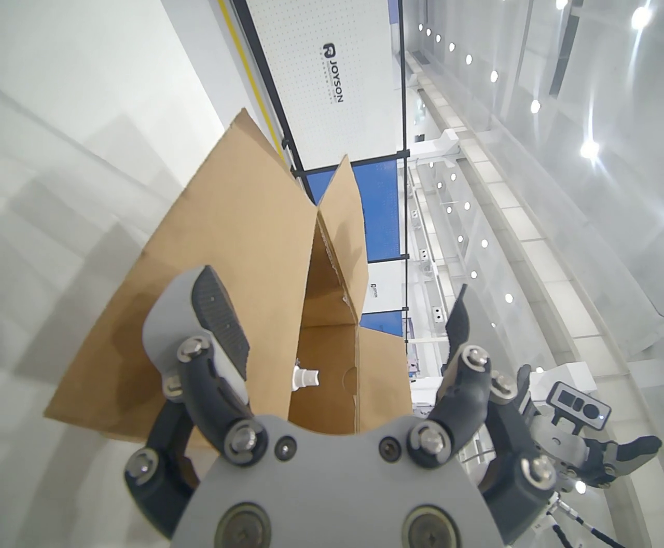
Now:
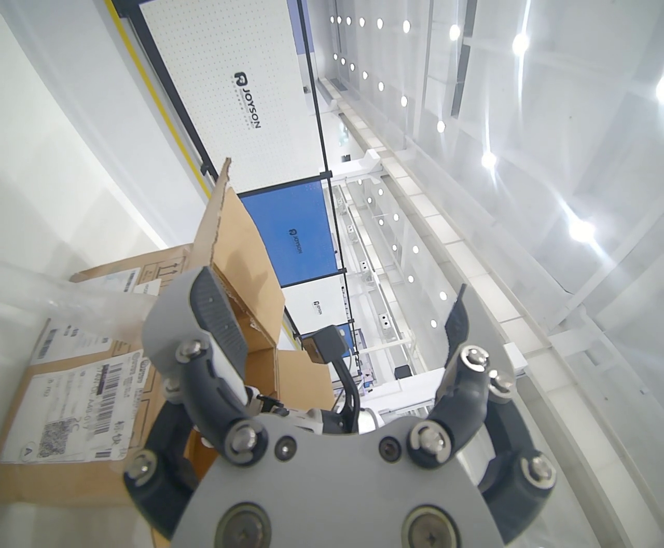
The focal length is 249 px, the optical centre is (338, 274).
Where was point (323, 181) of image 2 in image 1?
[399, 161]
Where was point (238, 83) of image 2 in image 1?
[326, 54]
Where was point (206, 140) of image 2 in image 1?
[290, 114]
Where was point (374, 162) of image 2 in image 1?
[451, 143]
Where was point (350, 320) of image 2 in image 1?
[405, 308]
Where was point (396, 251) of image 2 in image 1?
[462, 243]
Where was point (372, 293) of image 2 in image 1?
[428, 283]
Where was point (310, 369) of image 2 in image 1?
[387, 348]
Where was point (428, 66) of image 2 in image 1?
[526, 40]
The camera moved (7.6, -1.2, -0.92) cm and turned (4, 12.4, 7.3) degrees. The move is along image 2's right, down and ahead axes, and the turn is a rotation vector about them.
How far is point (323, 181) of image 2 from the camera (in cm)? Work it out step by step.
Same point in image 1: (399, 161)
Lens distortion: small
Corrected for the turn = (399, 161) rotated by (-4, -12.4, -7.3) degrees = (330, 181)
Parallax in x = 330 - 323 = 7 px, too small to triangulate
Depth by eye: about 257.9 cm
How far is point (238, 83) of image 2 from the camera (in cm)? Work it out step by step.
Same point in image 1: (326, 54)
Lens distortion: too large to triangulate
Depth by eye: about 179.9 cm
